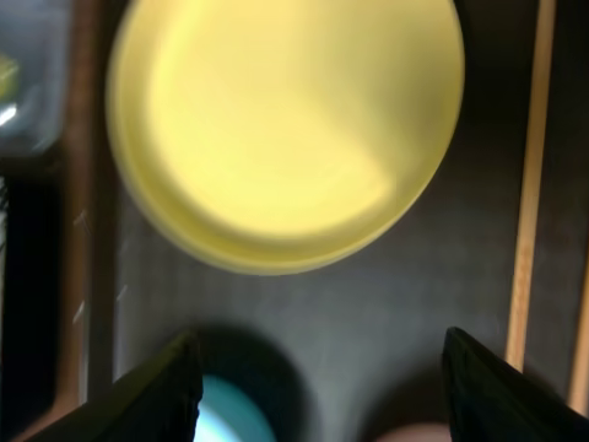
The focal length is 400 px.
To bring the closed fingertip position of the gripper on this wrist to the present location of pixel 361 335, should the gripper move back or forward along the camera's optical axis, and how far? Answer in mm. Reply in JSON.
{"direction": "forward", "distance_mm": 116}

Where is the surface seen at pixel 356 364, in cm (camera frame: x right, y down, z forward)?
(3.3, 7.7, 21.2)

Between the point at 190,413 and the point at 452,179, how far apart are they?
0.159 metres

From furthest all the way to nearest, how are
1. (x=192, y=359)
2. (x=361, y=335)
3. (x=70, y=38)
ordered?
(x=70, y=38) > (x=361, y=335) > (x=192, y=359)

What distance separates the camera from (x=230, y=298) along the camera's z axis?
23.3 cm

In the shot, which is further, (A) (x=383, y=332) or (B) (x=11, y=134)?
(B) (x=11, y=134)

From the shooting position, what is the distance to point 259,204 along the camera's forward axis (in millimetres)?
222

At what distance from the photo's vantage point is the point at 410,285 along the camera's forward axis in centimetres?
20.2

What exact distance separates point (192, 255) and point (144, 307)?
1.87 inches

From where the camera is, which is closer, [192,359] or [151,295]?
[192,359]

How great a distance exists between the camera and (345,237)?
0.672 ft

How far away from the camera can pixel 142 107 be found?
0.235m

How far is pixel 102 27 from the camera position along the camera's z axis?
25.0 cm

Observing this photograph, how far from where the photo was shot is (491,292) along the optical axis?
19.0 cm

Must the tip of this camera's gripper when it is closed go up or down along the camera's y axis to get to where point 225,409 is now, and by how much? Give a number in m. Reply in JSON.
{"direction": "down", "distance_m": 0.063}

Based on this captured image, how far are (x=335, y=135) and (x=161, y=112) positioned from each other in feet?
0.345

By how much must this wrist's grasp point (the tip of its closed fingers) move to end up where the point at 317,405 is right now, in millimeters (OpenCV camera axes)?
(8, 68, 125)

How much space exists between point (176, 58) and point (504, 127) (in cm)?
18.2

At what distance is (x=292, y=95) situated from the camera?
215 millimetres

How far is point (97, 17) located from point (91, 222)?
0.422 ft

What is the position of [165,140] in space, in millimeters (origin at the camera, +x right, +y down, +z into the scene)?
(-76, -47, 237)

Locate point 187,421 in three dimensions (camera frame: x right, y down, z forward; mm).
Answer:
(-23, 43, 87)

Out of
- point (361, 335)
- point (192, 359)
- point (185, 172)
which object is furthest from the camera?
point (185, 172)

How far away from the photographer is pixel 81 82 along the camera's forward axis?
260 mm

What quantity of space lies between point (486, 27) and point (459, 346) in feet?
0.555

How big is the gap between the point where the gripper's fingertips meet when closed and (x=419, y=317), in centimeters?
12.3
